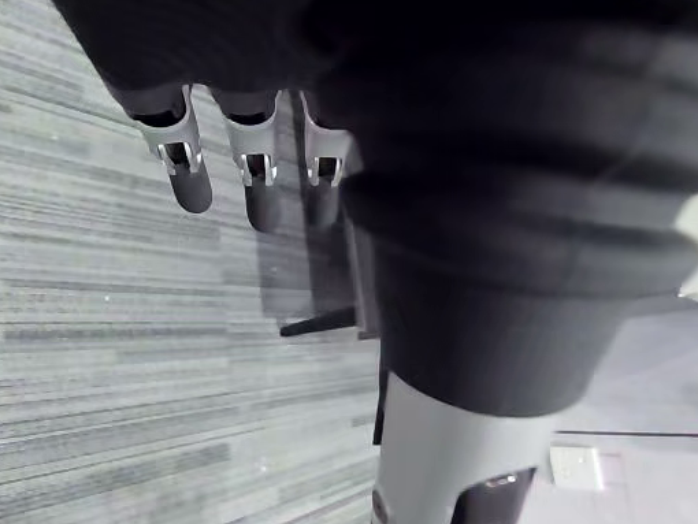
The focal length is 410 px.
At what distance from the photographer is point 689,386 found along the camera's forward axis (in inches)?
30.57

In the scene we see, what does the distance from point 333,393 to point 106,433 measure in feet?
1.389

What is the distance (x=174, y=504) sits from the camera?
59.6cm

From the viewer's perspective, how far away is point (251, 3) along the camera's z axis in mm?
69

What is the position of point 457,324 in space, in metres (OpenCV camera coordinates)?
(0.017, 0.010, 0.064)

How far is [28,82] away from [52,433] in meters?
0.467

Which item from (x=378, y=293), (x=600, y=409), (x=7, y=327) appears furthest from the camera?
(x=600, y=409)

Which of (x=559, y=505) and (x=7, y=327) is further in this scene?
(x=559, y=505)

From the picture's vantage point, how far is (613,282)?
63mm

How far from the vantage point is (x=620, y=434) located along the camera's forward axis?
850 mm

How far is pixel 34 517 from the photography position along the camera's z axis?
479 millimetres

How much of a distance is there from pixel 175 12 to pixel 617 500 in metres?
1.102

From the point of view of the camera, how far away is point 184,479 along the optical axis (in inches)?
24.08

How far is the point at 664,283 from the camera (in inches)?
2.67

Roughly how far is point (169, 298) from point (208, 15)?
0.637 meters

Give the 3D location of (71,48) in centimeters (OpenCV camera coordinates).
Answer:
(-40.6, -31.1, 61.0)

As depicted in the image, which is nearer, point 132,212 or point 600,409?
point 132,212

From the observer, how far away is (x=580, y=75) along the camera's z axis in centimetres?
5.2

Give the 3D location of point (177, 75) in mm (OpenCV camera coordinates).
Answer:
(-38, -41, 92)

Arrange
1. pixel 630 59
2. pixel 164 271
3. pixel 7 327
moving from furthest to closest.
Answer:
pixel 164 271 → pixel 7 327 → pixel 630 59

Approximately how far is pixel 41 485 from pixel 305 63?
0.638 meters

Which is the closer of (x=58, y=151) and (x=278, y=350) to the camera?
(x=58, y=151)

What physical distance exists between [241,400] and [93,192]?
0.400 m
